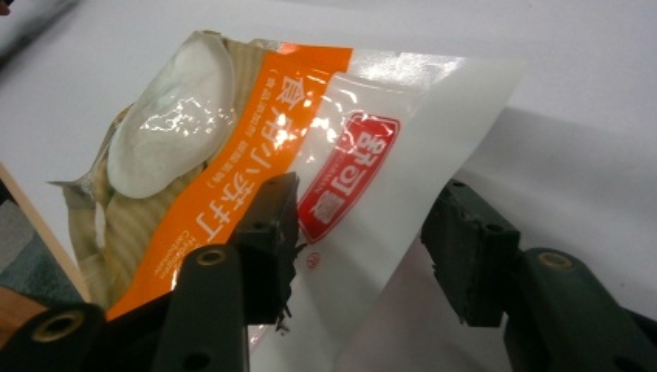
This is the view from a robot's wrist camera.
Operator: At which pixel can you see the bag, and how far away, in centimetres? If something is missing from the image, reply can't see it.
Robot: <234, 148>, 14.9 cm
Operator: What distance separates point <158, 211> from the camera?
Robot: About 15.5 cm.
